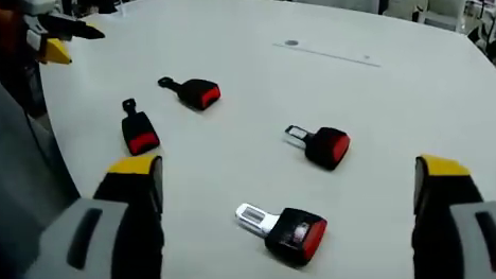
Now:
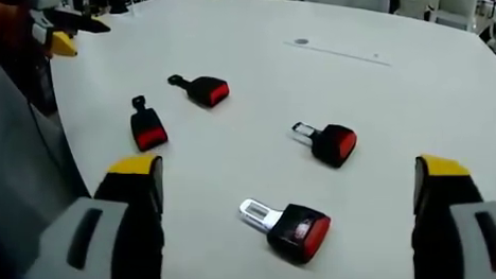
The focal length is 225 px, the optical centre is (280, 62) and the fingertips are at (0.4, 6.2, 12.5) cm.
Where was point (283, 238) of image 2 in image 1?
[282, 242]
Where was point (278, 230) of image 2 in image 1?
[275, 234]
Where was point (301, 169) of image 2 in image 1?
[295, 171]
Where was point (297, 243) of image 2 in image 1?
[296, 247]
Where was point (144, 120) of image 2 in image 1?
[135, 124]
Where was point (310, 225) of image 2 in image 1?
[307, 228]
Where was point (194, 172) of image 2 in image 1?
[188, 175]
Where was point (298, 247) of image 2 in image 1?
[297, 251]
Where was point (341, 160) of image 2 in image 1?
[335, 163]
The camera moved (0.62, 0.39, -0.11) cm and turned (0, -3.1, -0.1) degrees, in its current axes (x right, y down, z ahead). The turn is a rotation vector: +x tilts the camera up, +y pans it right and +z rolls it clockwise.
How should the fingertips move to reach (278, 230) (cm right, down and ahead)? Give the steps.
In image 1: (275, 234)
Lens distortion: too large to triangulate
Estimated depth ≈ 15.5 cm
Right of the camera ≈ -0.2 cm
Down from the camera ≈ 14.5 cm
Offset = (right, down, depth) - fingertips = (-0.2, 14.5, 15.5) - (0.4, 6.2, 12.5) = (-0.6, 8.3, 3.0) cm
If I closed now, would that point be between the fingertips? no
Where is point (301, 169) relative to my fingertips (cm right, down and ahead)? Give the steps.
In image 1: (295, 171)
Lens distortion: small
Corrected for the turn = (295, 171) rotated by (0, 3.1, 0.1) degrees = (307, 172)
Parallax in x = 307 - 301 = 6 px, too small to triangulate
Estimated depth ≈ 25.1 cm
Right of the camera ≈ 2.5 cm
Down from the camera ≈ 12.9 cm
Offset = (right, down, depth) - fingertips = (2.5, 12.9, 25.1) - (0.4, 6.2, 12.5) = (2.1, 6.7, 12.6) cm
If I closed now, would that point be between the fingertips? no
